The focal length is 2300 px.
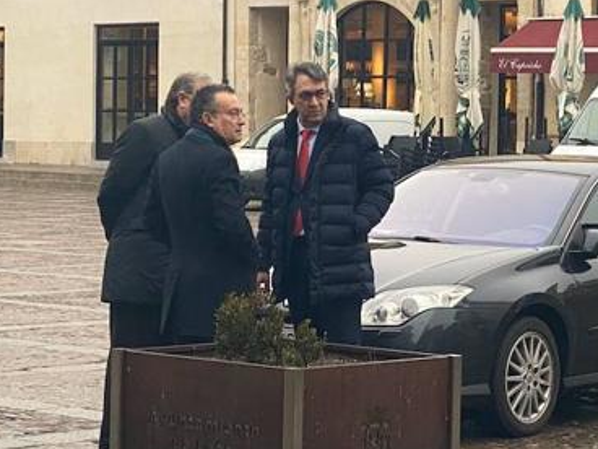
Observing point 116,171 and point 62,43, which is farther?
point 62,43

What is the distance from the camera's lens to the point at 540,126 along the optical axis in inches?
1657

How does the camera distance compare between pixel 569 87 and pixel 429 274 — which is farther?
pixel 569 87

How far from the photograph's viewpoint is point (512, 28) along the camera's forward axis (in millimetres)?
43723

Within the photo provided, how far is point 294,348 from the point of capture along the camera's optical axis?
8.67 metres

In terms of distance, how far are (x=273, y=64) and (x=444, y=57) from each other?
215 inches

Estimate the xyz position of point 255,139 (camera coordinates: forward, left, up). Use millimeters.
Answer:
(37992, 710, 1407)

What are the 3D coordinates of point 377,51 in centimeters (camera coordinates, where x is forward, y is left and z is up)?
(4543, -156, 342)

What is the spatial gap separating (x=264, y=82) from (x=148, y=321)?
36.8 metres

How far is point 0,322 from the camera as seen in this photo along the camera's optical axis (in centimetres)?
1717

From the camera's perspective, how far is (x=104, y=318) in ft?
58.0

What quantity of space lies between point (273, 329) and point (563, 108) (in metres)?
28.6

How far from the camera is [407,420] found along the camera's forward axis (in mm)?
8890

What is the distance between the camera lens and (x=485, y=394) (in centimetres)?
1148

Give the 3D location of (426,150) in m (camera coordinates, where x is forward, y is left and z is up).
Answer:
(36.85, -2.04, 1.18)

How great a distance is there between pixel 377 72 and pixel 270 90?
3122 mm

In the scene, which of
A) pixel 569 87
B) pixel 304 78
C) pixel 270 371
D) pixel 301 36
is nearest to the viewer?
pixel 270 371

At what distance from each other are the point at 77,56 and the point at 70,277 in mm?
29133

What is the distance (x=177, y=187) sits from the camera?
10145 mm

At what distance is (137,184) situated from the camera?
1091 centimetres

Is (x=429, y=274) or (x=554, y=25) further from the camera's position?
(x=554, y=25)

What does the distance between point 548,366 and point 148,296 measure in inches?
93.2

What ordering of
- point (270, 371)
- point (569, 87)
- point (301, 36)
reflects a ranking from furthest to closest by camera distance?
point (301, 36)
point (569, 87)
point (270, 371)
